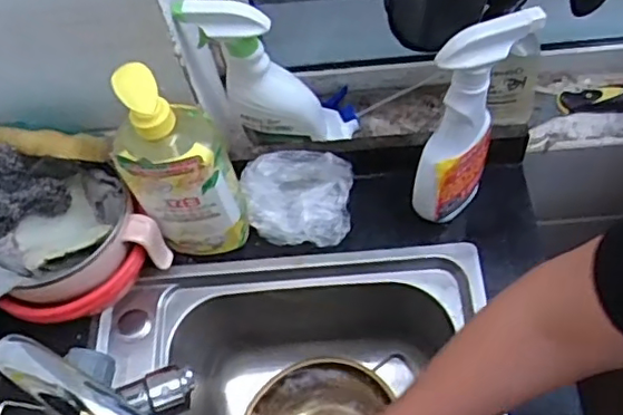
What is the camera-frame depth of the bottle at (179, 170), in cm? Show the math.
Opposite edges: (116, 68), (236, 249)
Physical size across the line of sight ≈ 21.0 cm
Size in the image = sqrt((236 - 116)^2 + (249 - 68)^2) = 217 px
Focal length ≈ 660 px
Depth = focal length * physical size / size in the image = 660 * 21.0 / 217 = 63.9 cm
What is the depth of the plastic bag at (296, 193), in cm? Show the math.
Opposite edges: (239, 182), (353, 182)
Physical size across the line of sight ≈ 12.8 cm
Size in the image = 353 - 239 = 114 px
Depth = focal length * physical size / size in the image = 660 * 12.8 / 114 = 74.1 cm
